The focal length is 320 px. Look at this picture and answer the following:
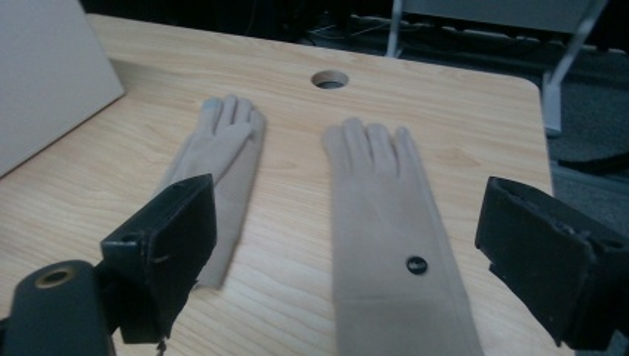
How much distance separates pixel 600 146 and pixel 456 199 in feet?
4.545

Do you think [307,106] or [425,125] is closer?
[425,125]

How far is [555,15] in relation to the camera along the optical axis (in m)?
1.208

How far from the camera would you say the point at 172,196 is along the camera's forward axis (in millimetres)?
79

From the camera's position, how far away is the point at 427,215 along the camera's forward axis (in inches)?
9.99

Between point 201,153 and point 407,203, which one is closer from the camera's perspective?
point 407,203

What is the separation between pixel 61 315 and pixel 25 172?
14.48 inches

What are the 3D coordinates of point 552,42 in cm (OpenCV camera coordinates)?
(131.6, -74.7, 176.5)

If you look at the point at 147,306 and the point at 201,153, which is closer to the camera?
the point at 147,306

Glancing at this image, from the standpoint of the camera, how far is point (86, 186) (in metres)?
0.304

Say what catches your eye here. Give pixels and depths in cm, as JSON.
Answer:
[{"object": "white box", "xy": [45, 73], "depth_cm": 32.4}]

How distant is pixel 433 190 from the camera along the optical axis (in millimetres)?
286

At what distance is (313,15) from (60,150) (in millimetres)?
1804

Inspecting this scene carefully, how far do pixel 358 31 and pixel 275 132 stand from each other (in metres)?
1.715

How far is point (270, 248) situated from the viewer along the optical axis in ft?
0.824

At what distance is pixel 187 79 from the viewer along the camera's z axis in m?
0.437

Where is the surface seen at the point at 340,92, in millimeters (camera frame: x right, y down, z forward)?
(33, -106, 402)

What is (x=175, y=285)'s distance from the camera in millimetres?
72
